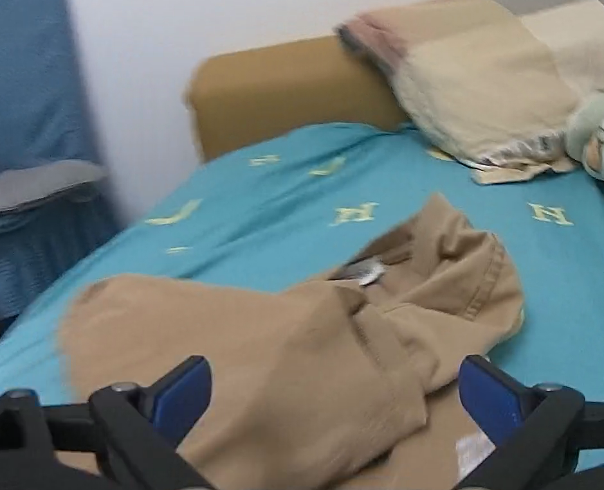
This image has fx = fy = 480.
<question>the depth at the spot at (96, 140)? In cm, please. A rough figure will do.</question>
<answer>114 centimetres</answer>
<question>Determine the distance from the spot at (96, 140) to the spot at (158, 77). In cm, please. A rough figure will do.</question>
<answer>25 centimetres</answer>
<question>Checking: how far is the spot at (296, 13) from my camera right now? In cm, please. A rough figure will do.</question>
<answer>91 centimetres</answer>
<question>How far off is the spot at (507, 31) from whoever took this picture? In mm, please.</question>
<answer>631 millimetres</answer>
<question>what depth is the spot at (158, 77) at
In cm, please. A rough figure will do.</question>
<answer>104 centimetres</answer>
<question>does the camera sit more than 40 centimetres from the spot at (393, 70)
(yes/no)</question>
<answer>Yes</answer>
